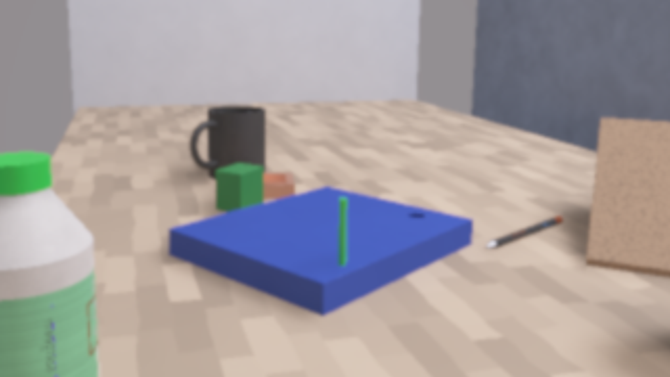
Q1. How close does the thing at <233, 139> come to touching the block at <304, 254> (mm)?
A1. 145mm.

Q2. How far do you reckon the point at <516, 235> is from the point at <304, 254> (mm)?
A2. 212mm.

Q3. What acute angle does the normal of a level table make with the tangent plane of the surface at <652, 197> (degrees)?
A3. 62 degrees.

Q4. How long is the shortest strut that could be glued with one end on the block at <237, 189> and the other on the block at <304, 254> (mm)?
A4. 44mm.

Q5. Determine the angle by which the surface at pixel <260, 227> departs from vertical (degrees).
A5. 90 degrees.

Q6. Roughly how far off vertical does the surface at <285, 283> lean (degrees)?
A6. 1 degree.

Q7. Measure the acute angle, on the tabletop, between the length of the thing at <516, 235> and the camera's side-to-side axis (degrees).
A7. 44 degrees.

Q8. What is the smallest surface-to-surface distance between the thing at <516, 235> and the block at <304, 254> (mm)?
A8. 15mm.

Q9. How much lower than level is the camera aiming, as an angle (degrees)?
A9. 14 degrees.

